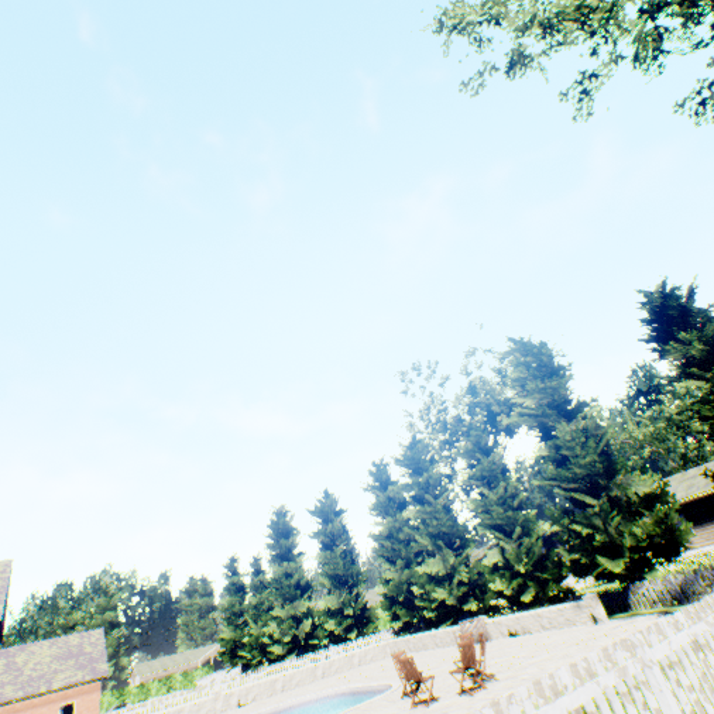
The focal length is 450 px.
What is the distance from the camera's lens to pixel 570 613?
67.0 ft

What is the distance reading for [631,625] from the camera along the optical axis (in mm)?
16547

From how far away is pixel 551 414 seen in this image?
24326 mm

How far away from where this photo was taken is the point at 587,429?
2346 centimetres

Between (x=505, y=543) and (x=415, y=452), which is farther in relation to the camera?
(x=415, y=452)

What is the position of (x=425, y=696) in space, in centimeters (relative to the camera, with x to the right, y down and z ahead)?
(193, 975, 1394)

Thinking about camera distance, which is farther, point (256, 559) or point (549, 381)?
point (256, 559)

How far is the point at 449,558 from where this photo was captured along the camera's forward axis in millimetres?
27424

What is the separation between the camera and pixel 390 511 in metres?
34.1

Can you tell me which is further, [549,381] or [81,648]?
[81,648]

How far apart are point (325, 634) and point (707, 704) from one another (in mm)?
34244

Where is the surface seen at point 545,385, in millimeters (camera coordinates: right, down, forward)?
(10117, 1440, 25153)

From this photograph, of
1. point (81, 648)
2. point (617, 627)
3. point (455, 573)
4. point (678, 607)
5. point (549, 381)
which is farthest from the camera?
point (81, 648)

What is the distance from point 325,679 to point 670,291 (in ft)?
88.3

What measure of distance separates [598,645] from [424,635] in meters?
15.1

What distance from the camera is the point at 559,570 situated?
81.7 ft

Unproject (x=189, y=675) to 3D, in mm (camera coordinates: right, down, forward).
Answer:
(-29799, 55820, 82646)

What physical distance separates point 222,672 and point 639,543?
194 feet

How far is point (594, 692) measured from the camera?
16.5 feet

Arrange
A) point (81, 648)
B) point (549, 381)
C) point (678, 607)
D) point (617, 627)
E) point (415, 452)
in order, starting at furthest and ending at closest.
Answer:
point (81, 648) → point (415, 452) → point (549, 381) → point (678, 607) → point (617, 627)

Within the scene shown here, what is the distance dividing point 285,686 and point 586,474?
19428 millimetres

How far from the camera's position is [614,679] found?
526cm

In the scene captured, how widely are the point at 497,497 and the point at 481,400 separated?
55.7 feet
